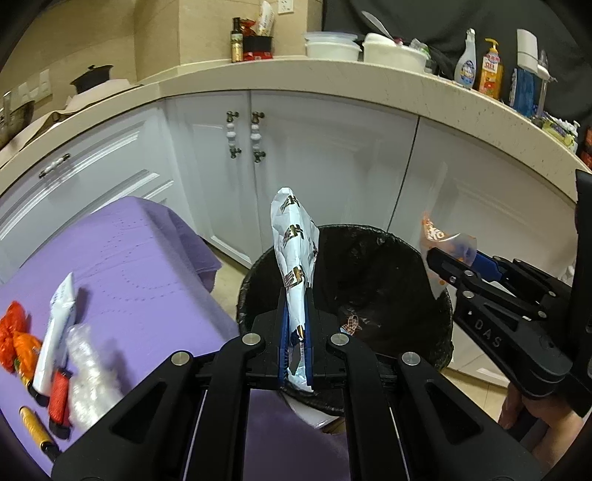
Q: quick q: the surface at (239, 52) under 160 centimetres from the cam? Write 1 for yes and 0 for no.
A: 1
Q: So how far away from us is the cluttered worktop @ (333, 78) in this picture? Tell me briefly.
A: Maybe 28.2 centimetres.
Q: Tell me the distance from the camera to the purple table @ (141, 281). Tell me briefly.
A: It's roughly 17.8 centimetres from the lens.
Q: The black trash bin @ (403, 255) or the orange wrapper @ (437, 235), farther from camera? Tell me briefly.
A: The black trash bin is farther.
